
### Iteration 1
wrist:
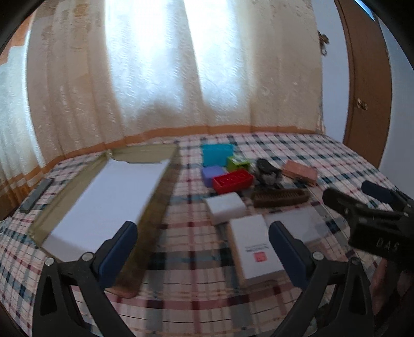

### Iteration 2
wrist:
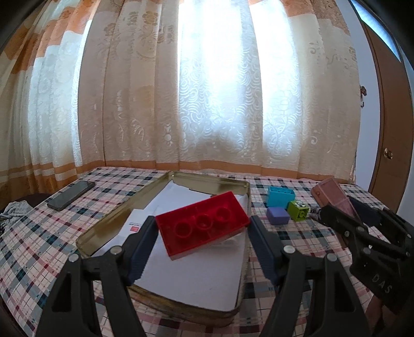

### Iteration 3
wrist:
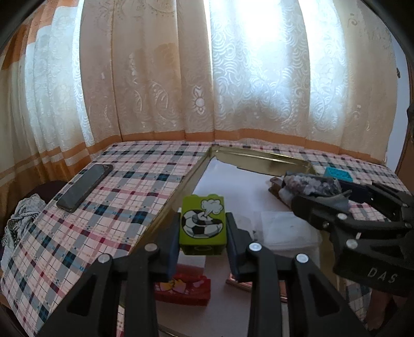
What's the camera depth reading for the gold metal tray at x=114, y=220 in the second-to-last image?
About 21.0 centimetres.

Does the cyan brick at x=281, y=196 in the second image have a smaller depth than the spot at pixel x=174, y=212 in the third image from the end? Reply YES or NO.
NO.

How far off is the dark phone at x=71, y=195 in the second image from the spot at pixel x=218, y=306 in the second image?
About 41.4 centimetres.

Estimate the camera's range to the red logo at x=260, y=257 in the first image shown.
About 13.1 centimetres.

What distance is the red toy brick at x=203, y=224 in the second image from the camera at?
About 10.9 centimetres.

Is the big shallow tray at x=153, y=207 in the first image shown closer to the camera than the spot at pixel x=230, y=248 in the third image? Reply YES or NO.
NO.

